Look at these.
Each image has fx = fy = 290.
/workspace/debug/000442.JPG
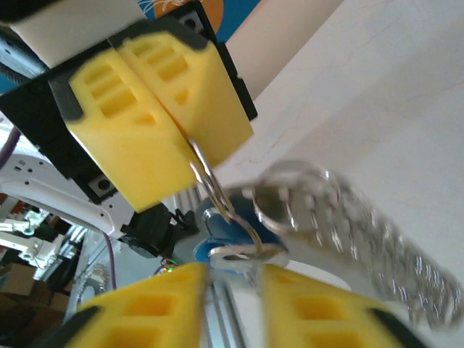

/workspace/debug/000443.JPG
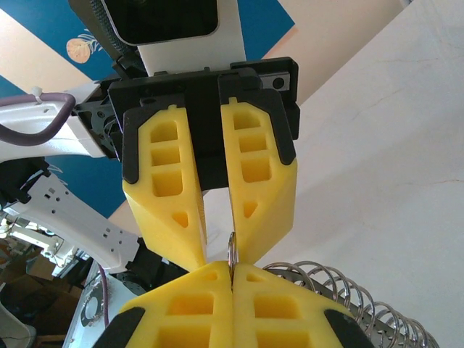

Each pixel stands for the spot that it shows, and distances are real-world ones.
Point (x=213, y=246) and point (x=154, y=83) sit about 49.9 cm from each other.
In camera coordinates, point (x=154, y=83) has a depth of 13.2 cm.
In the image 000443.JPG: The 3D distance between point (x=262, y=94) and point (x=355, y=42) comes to 69.4 cm.
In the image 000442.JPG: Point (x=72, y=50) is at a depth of 12.4 cm.
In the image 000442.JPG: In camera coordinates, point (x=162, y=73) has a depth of 8.8 cm.
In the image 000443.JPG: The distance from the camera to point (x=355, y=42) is 68.5 cm.
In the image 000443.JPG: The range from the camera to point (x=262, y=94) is 12.2 cm.
